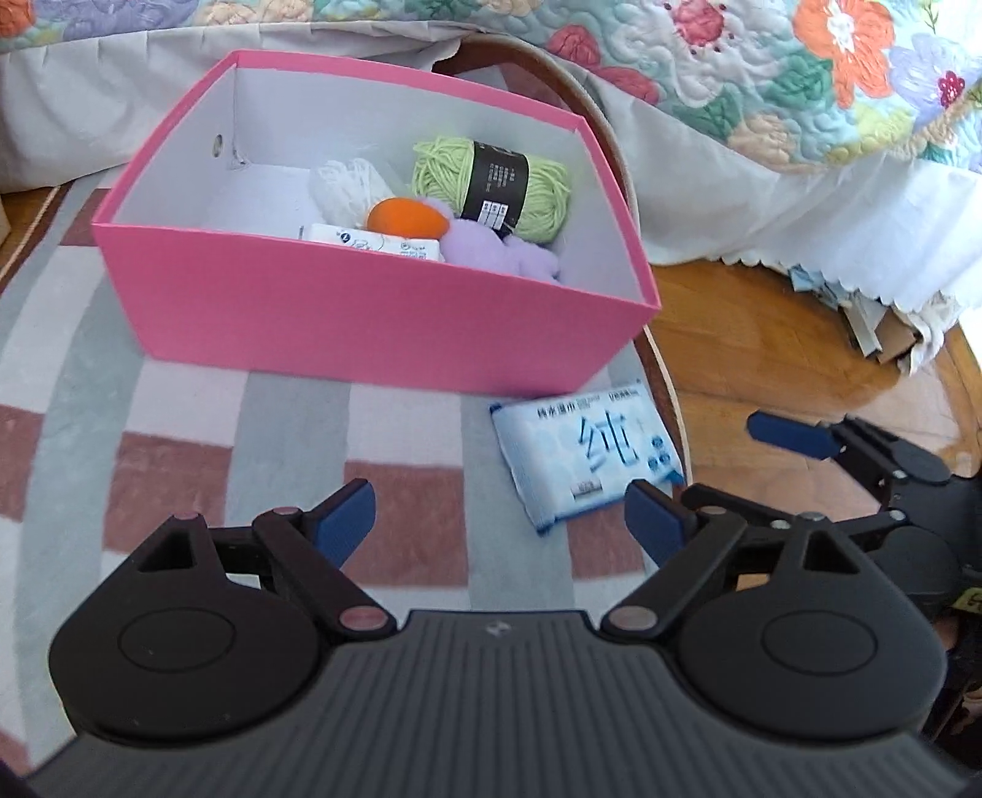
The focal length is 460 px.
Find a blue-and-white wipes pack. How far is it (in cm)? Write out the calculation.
Location: (582, 454)
Endpoints: (568, 396), (608, 504)
Apparent span = sqrt((608 - 568)**2 + (504 - 396)**2) = 115 px
Actual span ~ 7.4 cm
Distance = focal length * actual span / apparent span = 460 * 7.4 / 115 = 29.6 cm
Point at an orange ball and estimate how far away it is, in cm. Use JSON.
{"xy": [405, 217], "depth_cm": 27.4}
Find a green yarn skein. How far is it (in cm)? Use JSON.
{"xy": [491, 178], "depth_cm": 30.4}
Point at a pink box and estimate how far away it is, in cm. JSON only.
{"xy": [369, 318], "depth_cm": 21.2}
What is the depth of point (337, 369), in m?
0.250
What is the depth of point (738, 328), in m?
0.465
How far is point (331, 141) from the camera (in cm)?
31.8
